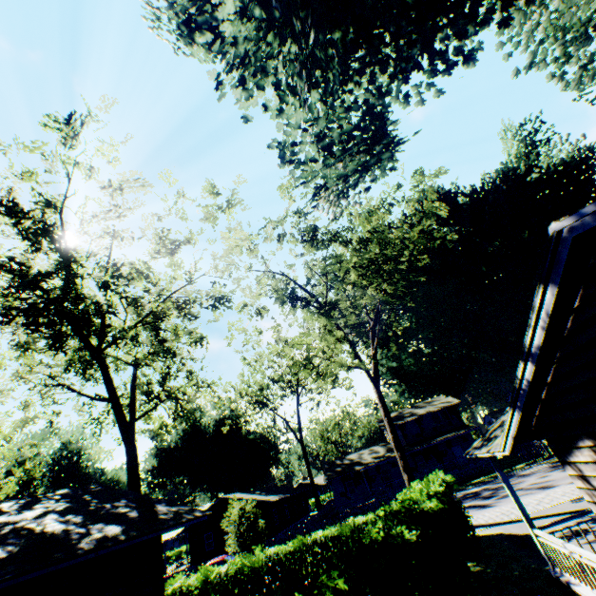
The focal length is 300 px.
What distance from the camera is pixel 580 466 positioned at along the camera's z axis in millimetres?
5819

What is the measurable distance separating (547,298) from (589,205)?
61.9 inches

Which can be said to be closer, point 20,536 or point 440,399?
point 20,536

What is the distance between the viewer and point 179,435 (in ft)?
203

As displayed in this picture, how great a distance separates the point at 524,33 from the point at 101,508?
20.2m

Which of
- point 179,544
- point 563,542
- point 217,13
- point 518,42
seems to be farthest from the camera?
point 179,544

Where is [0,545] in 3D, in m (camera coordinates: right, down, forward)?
(-6.13, 5.10, 6.26)

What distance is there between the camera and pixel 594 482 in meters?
5.60

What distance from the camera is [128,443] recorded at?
50.2 ft

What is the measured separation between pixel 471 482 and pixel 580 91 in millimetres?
35952

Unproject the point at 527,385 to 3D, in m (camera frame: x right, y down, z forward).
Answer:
(4.16, 1.59, 5.52)

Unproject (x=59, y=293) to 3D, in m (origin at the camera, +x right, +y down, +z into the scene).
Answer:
(-10.05, -0.19, 12.81)

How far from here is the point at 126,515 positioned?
7890 mm

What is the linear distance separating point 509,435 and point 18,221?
62.8 feet

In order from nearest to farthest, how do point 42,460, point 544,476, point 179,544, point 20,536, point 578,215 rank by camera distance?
point 578,215, point 20,536, point 544,476, point 42,460, point 179,544

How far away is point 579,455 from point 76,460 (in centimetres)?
9905

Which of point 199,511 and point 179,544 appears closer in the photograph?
point 199,511

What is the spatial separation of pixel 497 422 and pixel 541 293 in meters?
9.20

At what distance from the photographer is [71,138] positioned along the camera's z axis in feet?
42.8

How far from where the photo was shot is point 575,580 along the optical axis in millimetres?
8038

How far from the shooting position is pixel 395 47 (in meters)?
7.68

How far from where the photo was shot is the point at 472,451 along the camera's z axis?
10.4m
